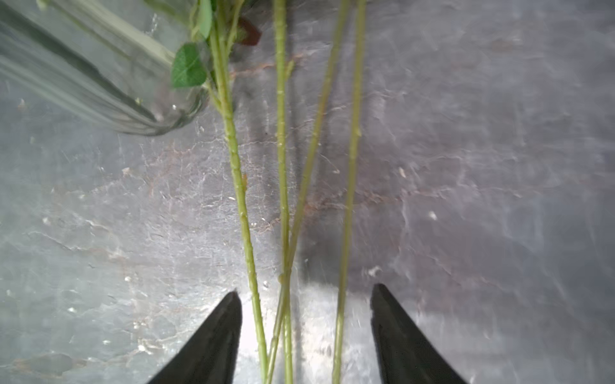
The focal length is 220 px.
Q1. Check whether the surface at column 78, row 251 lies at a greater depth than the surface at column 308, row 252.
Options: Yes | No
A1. Yes

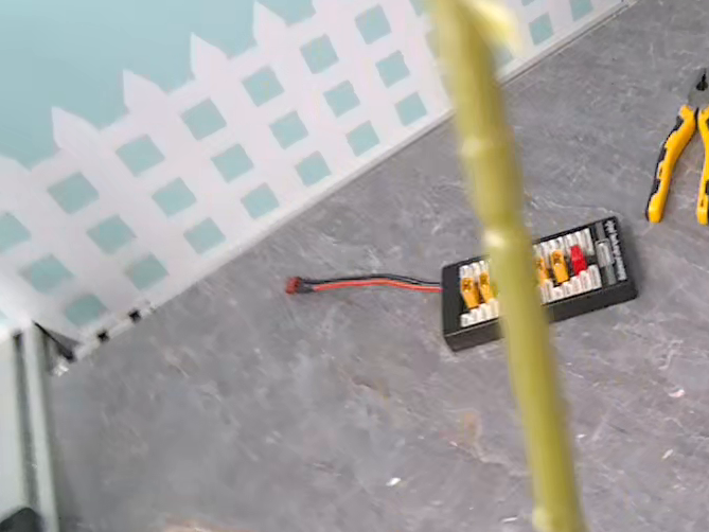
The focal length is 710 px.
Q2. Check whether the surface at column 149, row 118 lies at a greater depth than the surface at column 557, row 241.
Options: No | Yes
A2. Yes

